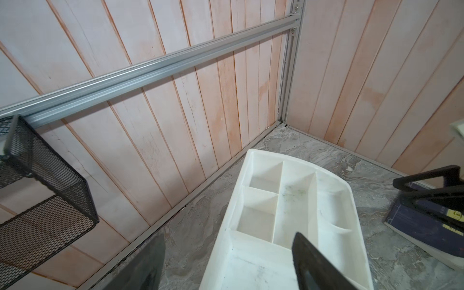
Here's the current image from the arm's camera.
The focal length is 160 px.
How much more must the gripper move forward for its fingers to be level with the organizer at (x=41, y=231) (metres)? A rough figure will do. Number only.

0.09

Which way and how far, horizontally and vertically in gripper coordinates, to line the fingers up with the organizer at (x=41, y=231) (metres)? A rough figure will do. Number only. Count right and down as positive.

[-0.26, 0.11]

